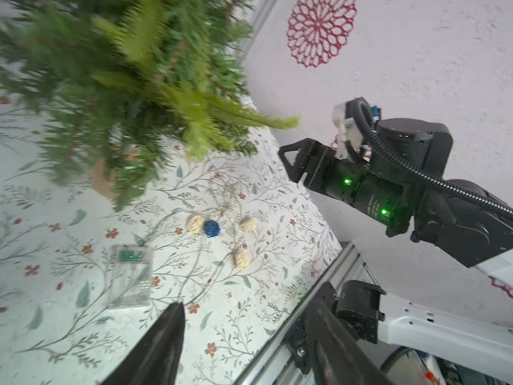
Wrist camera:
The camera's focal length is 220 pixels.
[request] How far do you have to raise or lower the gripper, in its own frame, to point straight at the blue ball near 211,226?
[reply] 15.2 centimetres down.
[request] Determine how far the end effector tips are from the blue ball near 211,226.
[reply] Approximately 32.0 centimetres.
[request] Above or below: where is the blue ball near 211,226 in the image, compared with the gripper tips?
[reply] Above.
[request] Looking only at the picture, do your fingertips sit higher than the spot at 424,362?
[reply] Yes.
